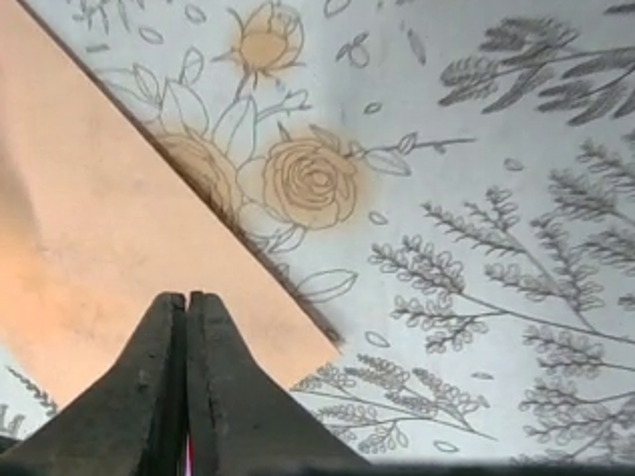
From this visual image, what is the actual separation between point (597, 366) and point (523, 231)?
0.128 feet

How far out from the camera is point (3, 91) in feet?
0.840

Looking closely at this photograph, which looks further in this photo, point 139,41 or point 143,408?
point 139,41

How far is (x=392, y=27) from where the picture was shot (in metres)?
0.209

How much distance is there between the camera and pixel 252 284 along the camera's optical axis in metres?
0.252

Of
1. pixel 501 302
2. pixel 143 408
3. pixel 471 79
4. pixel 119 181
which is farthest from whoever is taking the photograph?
pixel 119 181

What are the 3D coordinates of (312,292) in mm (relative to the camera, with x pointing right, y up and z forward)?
(-2, -15, 249)

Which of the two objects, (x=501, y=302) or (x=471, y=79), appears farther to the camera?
(x=501, y=302)

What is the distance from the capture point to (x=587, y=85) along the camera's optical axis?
200mm

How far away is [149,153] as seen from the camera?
0.246 meters

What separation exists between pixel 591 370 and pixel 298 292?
78 millimetres

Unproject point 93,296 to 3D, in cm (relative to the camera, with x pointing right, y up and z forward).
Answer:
(-7.3, -1.9, 27.7)

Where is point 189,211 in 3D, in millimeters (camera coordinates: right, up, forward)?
(-37, 8, 250)

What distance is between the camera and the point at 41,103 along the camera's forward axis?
25.2cm

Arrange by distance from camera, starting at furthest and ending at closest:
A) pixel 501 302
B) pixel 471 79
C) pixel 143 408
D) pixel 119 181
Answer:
1. pixel 119 181
2. pixel 501 302
3. pixel 471 79
4. pixel 143 408

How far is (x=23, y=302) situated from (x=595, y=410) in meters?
0.181

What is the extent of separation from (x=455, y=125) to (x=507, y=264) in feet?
0.123

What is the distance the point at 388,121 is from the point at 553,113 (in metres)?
0.038

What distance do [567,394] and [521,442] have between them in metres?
0.021

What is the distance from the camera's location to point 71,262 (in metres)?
0.274

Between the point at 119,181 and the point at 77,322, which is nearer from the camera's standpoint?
the point at 119,181

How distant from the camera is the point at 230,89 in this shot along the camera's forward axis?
0.760 ft

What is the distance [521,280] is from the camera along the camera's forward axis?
0.225 metres
